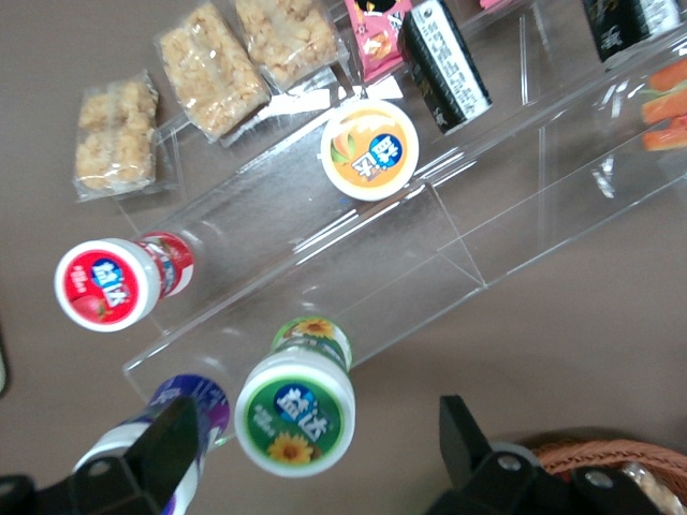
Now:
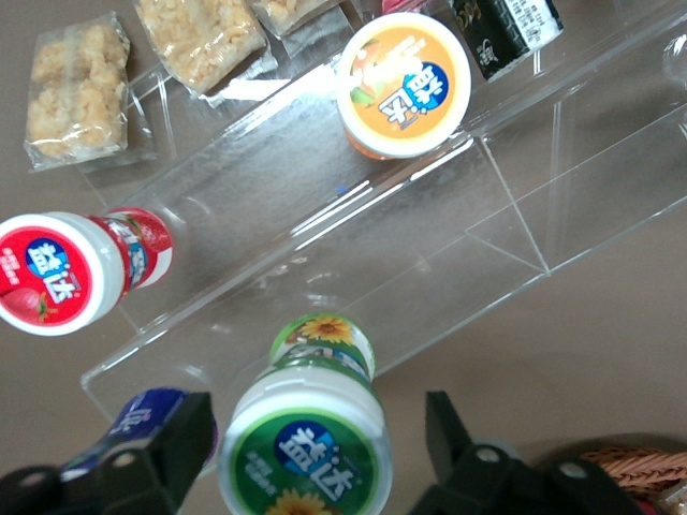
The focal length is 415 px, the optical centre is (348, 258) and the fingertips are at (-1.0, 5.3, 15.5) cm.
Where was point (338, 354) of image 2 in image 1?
[321, 344]
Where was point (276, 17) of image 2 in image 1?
[278, 79]
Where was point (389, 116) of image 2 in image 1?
[359, 171]
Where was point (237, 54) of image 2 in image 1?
[247, 108]
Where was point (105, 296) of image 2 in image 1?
[148, 302]
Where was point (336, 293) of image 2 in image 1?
[323, 301]
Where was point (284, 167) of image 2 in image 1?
[284, 201]
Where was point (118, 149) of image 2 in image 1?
[148, 183]
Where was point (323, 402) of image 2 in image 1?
[307, 372]
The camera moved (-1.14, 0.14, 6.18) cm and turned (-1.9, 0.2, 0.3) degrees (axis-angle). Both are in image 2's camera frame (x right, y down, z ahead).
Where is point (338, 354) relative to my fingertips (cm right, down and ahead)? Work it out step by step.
Match in image 1: (321, 344)
Lens distortion: small
Corrected for the turn = (321, 344) rotated by (1.9, -0.2, -0.3) degrees = (320, 330)
Shift in y = 330 - 354 = -24 px
Pixels from centre = 330 - 258 = 72 px
Depth = (focal length · move down - pixels from centre · move ahead) / shift = (415 · 0.14 - 72 · 6.18) / (-24) = (58.1 - 444.96) / (-24) = -386.86 / (-24) = 16.1 cm
Right of the camera = (x - centre x) · depth / focal length = (338 - 348) · 16.1 / 415 = -0.4 cm
Down from the camera = (y - centre y) · depth / focal length = (354 - 258) · 16.1 / 415 = 3.7 cm
Offset = (right, down, depth) - fingertips = (-0.4, 3.7, 16.1) - (-1.0, 5.3, 15.5) = (0.6, -1.6, 0.6) cm
If I closed now, would that point be between the fingertips? maybe
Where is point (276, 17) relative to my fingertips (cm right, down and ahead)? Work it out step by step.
Match in image 1: (278, 79)
Lens distortion: small
Corrected for the turn = (278, 79) rotated by (1.9, -0.2, -0.3) degrees = (274, 63)
Shift in y = 63 - 17 = 46 px
Pixels from centre = 63 - 258 = -195 px
Depth = (focal length · move down - pixels from centre · move ahead) / shift = (415 · 0.14 - (-195) · 6.18) / 46 = (58.1 - (-1205.1)) / 46 = 1263.2 / 46 = 27.5 cm
Right of the camera ≈ -4.8 cm
Down from the camera ≈ -16.1 cm
Offset = (right, down, depth) - fingertips = (-4.8, -16.1, 27.5) - (-1.0, 5.3, 15.5) = (-3.8, -21.4, 12.0) cm
If I closed now, would that point be between the fingertips? no
